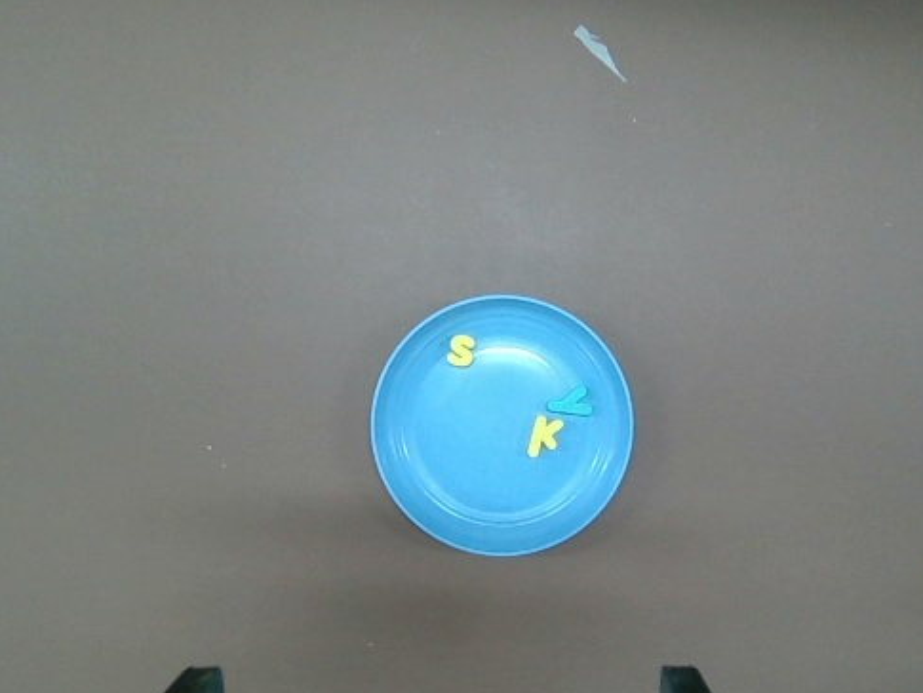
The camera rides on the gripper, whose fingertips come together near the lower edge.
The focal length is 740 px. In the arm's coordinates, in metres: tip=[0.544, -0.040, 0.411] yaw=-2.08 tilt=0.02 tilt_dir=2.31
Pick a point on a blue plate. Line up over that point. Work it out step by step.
Blue plate: pixel (505, 406)
Where the gripper would land: (481, 428)
Gap right in the image ~ 0.018 m
Gap up in the image ~ 0.017 m
Image right, in the arm's axes = (cos(yaw), sin(yaw)) = (cos(-2.08), sin(-2.08)) = (-0.487, -0.873)
Image up, in the arm's axes = (-sin(yaw), cos(yaw)) = (0.873, -0.487)
Move = gap right * image right + gap up * image up = 0.018 * (-0.487, -0.873) + 0.017 * (0.873, -0.487) = (0.006, -0.024) m
Goal = tip + move = (0.544, -0.040) + (0.006, -0.024) = (0.550, -0.064) m
Length of the move = sqrt(0.006**2 + (-0.024)**2) = 0.025 m
Lined up before the move (within 0.02 m)? 0.025 >= 0.02, so no
